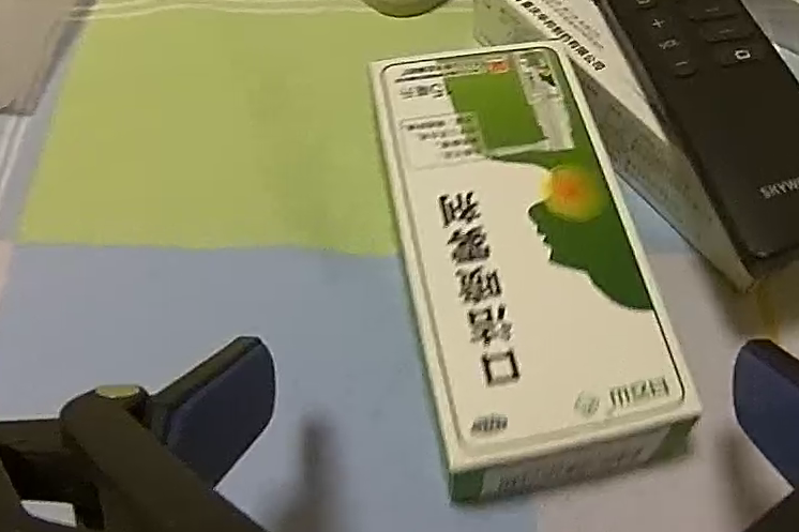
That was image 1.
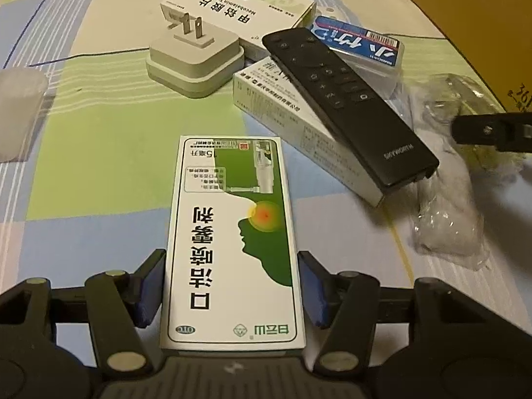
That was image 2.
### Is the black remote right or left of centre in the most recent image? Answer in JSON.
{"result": "right"}

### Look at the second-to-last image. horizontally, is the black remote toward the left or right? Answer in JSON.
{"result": "right"}

